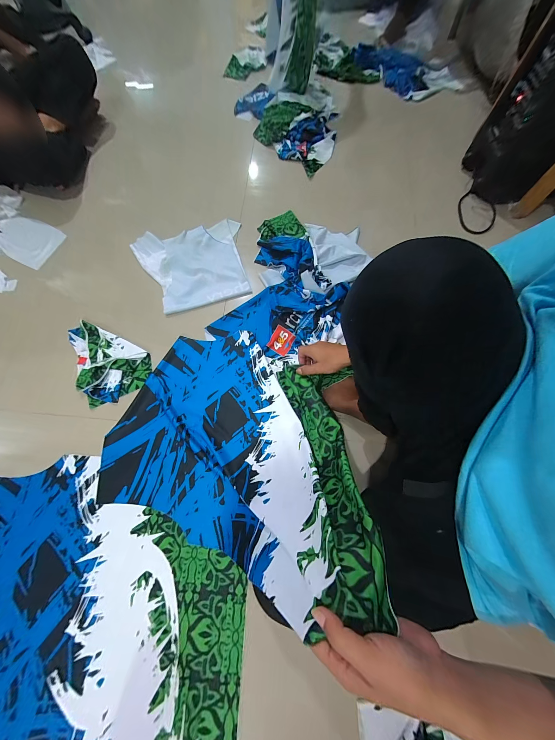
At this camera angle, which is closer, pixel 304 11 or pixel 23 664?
pixel 23 664

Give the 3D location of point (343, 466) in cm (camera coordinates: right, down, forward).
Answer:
(12.4, 18.3, 45.8)

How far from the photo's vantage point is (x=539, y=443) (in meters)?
0.225

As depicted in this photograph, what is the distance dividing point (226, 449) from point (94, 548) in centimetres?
35.4

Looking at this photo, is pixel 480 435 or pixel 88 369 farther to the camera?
pixel 88 369

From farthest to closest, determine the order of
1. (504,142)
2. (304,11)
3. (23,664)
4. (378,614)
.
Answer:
(504,142)
(304,11)
(23,664)
(378,614)

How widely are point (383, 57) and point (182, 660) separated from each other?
212.6 cm

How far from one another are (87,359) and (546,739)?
3.131ft

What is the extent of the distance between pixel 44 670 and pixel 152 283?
92.4 centimetres

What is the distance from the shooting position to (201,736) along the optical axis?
44.7cm

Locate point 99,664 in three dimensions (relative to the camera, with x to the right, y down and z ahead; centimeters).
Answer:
(-35.5, 58.5, 48.3)

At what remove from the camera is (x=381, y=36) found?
42.17 inches

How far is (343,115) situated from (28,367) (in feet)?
4.800

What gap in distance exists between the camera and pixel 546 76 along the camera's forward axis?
611 millimetres

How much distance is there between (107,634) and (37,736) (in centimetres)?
18.1

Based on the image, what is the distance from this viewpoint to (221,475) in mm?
580

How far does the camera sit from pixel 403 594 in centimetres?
36.7

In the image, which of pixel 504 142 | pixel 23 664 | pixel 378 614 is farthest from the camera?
pixel 504 142

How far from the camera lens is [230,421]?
24.82 inches

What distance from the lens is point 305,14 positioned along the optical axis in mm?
653

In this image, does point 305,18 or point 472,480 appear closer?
point 472,480

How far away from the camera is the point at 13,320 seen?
29.12 inches

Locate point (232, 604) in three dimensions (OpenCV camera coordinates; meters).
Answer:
(-0.093, 0.492, 0.508)
